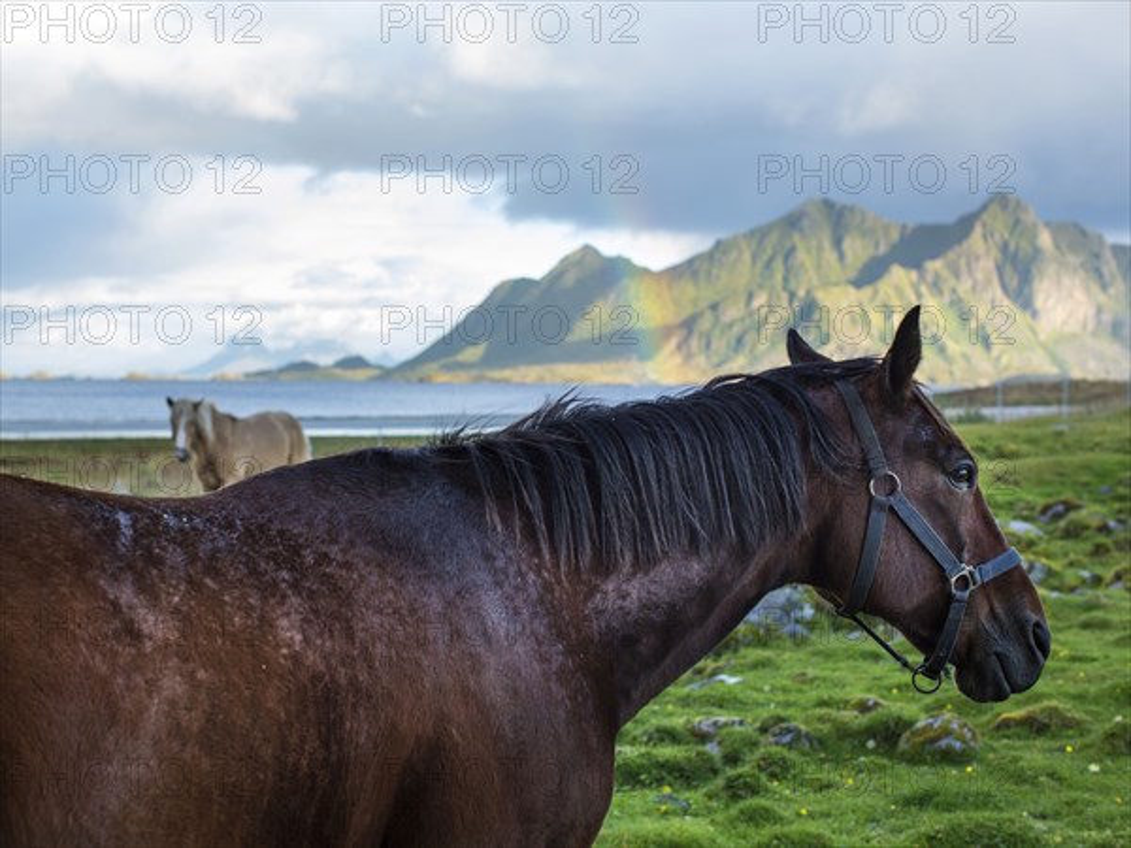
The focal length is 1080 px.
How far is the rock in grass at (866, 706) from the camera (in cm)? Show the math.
Opposite edges: (847, 709), (884, 701)
True size ≈ 36.6 cm
Apparent size = √((884 - 847)² + (709 - 701)²) = 38 px
Distance from the camera = focal length × true size / apparent size = 1080 × 36.6 / 38 = 1040.2 cm
